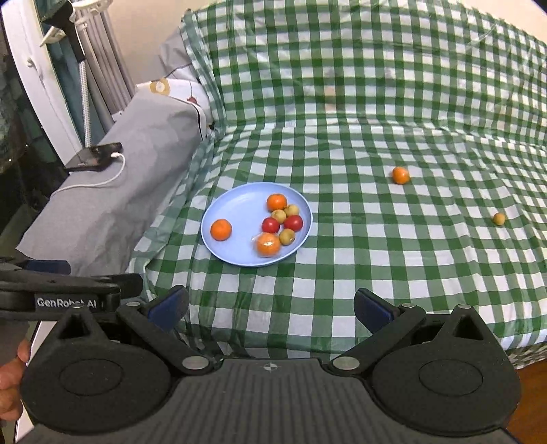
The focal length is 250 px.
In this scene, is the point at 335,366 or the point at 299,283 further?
the point at 299,283

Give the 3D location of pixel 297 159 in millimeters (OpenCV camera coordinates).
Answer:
(63, -161, 582)

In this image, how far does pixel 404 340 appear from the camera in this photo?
0.218 ft

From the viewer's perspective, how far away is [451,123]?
0.59 metres

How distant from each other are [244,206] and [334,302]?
0.819ft

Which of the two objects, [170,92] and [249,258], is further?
[170,92]

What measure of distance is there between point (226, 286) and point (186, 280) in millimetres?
69

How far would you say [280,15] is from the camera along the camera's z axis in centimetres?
52.4

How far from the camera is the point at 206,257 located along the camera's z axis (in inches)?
16.67

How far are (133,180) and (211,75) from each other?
404 mm

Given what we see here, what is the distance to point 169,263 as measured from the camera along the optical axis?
425 mm

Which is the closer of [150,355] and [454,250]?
[150,355]

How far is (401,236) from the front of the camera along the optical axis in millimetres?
402

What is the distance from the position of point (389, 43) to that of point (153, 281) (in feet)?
2.65

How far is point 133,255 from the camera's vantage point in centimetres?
39.3

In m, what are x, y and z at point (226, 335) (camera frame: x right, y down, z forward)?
(-0.064, 0.156, 0.346)

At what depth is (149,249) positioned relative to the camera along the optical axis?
0.41 m

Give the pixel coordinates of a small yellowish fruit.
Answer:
(499, 218)

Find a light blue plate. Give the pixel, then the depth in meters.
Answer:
(239,205), 0.494 meters
